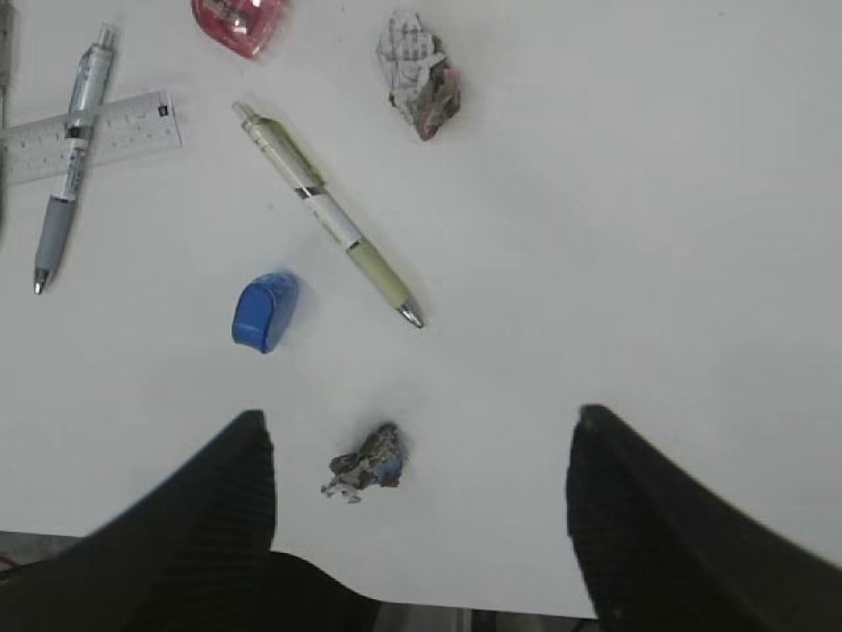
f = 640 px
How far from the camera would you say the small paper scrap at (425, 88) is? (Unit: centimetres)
Roughly 30 cm.
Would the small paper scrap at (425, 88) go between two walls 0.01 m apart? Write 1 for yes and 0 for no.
0
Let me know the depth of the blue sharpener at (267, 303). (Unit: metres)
0.31 m from the camera.
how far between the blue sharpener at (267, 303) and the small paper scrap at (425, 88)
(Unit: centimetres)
It comes to 13 cm.
